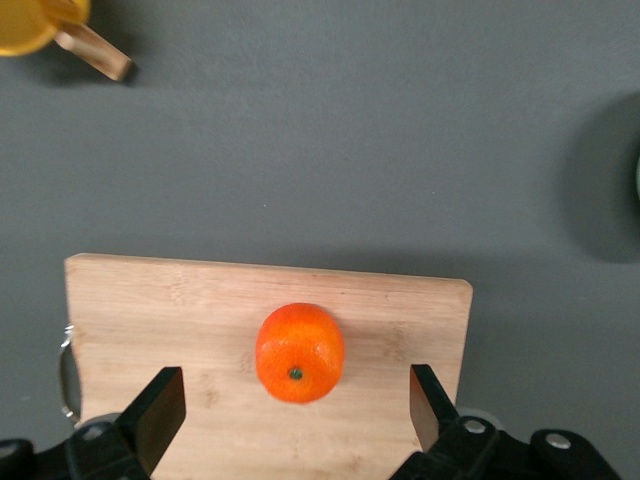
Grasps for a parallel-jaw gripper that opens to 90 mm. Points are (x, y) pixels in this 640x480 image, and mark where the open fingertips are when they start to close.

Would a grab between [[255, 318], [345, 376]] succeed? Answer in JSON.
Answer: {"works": true}

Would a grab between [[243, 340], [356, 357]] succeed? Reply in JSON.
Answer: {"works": true}

